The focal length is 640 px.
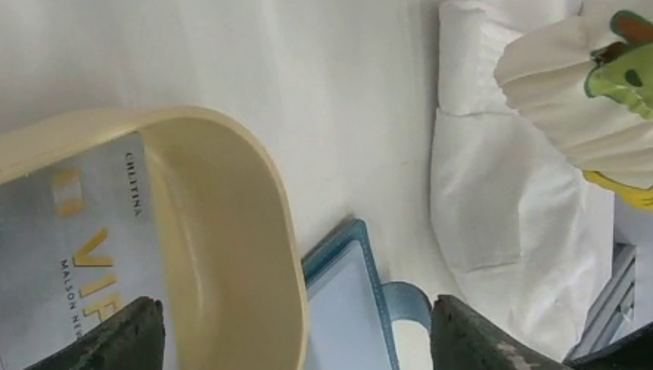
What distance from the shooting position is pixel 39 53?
159mm

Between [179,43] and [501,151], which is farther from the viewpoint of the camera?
[501,151]

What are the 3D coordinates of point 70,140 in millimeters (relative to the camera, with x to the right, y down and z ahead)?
(-60, -10, 148)

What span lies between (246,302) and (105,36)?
0.284 ft

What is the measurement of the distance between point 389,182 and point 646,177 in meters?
0.151

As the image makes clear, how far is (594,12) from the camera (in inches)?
4.89

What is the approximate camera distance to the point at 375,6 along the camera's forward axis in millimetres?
272

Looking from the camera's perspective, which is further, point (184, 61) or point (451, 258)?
point (451, 258)

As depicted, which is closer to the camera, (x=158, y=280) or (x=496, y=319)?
(x=158, y=280)

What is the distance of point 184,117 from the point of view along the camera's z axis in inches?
6.28

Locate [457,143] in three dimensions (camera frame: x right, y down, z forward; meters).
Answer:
(0.062, -0.019, 0.308)

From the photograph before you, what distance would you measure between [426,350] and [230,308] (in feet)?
0.570

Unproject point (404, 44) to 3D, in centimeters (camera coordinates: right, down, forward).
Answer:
(3.5, -6.3, 29.3)

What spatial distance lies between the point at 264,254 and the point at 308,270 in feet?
0.221

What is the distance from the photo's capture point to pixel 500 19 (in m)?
0.341

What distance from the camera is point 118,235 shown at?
0.174 meters

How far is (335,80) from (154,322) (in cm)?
14.6

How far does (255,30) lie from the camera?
0.219 metres

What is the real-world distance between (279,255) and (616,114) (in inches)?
3.66

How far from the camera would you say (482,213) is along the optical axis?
1.043 feet

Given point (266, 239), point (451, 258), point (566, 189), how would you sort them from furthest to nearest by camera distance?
point (566, 189) > point (451, 258) > point (266, 239)

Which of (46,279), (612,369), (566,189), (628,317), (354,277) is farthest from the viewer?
(628,317)

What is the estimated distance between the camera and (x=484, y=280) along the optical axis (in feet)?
1.052
